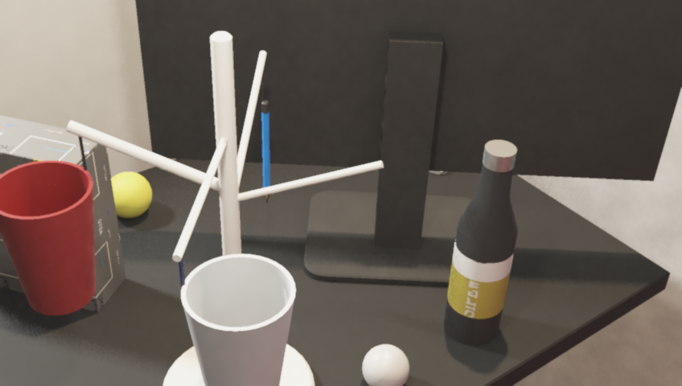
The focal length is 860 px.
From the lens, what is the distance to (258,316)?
0.623 m

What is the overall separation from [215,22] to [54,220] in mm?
323

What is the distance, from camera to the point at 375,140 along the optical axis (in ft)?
3.210

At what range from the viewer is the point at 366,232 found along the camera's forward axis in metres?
1.059

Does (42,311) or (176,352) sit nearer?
(42,311)

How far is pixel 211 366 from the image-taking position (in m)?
0.576

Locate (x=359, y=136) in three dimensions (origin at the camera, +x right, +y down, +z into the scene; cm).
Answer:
(2.1, -6.4, 97.6)

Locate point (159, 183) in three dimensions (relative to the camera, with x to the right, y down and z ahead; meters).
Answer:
(-0.241, -0.012, 1.145)

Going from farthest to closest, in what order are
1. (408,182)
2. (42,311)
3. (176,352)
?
1. (408,182)
2. (176,352)
3. (42,311)

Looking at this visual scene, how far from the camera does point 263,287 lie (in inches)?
24.01

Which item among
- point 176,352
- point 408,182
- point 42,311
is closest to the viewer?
point 42,311

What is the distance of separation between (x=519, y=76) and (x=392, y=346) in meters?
0.320

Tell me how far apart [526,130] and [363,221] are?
235 mm

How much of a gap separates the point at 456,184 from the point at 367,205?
141 millimetres

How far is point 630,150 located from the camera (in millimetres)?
975

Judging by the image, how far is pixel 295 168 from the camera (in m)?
1.185

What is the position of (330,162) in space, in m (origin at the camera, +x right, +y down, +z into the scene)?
(-0.013, -0.036, 0.998)

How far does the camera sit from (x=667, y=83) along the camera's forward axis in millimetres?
925

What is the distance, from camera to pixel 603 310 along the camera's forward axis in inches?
38.28

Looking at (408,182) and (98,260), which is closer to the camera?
(98,260)

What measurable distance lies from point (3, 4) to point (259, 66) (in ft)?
1.525

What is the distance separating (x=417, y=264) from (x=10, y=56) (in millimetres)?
600

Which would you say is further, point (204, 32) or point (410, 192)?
point (410, 192)
